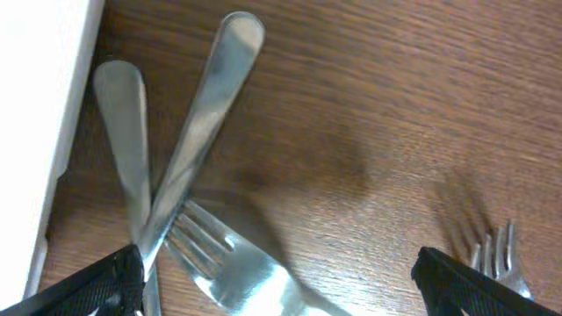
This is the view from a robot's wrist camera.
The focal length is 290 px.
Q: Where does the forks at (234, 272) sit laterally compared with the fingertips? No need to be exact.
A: Left: 2 centimetres
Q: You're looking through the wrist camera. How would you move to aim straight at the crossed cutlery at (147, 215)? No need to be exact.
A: Left: 5 centimetres, up: 0 centimetres
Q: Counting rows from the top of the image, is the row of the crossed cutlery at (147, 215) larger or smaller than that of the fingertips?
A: Smaller
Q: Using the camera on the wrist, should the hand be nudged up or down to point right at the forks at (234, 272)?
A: Down
